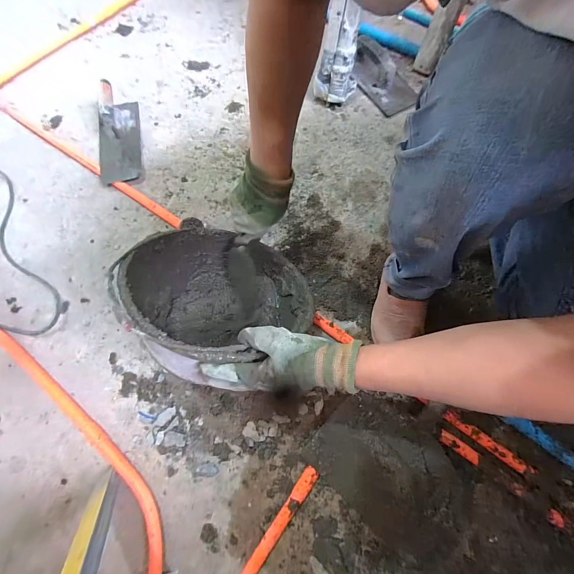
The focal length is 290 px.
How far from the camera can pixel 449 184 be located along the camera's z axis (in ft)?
0.686

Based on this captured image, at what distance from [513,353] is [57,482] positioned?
73.1cm

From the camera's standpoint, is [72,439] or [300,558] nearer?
[300,558]

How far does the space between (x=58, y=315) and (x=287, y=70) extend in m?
0.640

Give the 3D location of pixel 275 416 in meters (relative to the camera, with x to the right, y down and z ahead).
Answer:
(-0.022, 0.240, 0.533)

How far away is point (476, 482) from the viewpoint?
47.5 cm

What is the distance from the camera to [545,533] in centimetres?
45.0

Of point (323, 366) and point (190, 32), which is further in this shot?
point (190, 32)

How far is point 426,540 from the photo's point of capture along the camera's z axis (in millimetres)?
451

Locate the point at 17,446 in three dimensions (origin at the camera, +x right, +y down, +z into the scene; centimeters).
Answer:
(-50.2, 29.7, 53.4)

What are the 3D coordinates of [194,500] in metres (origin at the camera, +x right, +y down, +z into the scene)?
(-0.161, 0.374, 0.502)

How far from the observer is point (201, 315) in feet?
1.754

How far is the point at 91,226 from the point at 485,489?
943 millimetres

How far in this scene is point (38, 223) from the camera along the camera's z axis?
0.687m

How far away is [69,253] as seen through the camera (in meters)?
0.654

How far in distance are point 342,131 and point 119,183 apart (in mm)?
573

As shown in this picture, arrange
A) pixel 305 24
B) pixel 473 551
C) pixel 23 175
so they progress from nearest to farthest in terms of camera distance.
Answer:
1. pixel 305 24
2. pixel 473 551
3. pixel 23 175

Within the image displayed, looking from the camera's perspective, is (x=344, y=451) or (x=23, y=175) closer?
(x=344, y=451)

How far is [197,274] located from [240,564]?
497 mm

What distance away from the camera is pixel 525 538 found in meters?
0.450

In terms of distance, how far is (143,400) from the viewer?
1.834 ft

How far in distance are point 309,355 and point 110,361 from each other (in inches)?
18.49

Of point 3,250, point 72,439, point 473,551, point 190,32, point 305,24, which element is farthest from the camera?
point 190,32
